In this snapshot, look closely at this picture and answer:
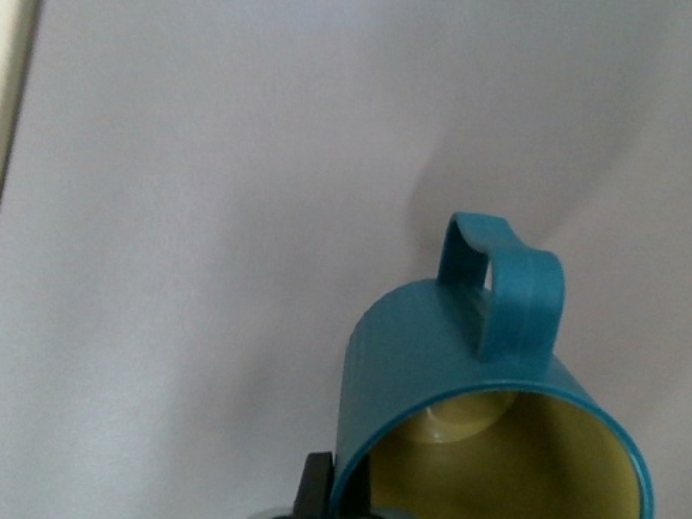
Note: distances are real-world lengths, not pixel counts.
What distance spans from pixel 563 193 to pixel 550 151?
24mm

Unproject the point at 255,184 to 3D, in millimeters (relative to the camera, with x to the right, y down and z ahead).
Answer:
(-45, -37, 276)

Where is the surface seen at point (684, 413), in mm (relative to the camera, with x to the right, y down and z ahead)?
(213, 97, 326)

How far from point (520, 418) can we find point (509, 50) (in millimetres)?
166

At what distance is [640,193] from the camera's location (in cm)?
27.8

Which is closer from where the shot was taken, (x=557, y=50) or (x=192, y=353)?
(x=557, y=50)

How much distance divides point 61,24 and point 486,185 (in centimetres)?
20.9

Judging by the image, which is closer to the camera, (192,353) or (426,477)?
(426,477)

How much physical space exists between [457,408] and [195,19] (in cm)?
20.2

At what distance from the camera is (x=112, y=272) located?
291 millimetres

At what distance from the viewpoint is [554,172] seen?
274mm

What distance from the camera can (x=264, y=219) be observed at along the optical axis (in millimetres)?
283

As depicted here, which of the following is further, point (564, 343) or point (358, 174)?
point (564, 343)

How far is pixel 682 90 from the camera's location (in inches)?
10.20

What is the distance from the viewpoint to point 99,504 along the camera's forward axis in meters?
0.347

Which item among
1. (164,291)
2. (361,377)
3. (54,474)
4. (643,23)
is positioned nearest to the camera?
(361,377)

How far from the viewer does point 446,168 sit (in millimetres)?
274

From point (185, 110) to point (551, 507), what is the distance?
0.741 ft

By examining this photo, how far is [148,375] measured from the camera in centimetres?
31.4

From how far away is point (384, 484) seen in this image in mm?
186

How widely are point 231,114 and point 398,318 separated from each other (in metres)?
0.146

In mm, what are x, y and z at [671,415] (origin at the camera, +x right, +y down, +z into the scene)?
(205, 98, 327)

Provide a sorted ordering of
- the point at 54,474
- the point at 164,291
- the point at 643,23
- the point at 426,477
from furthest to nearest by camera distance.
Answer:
1. the point at 54,474
2. the point at 164,291
3. the point at 643,23
4. the point at 426,477
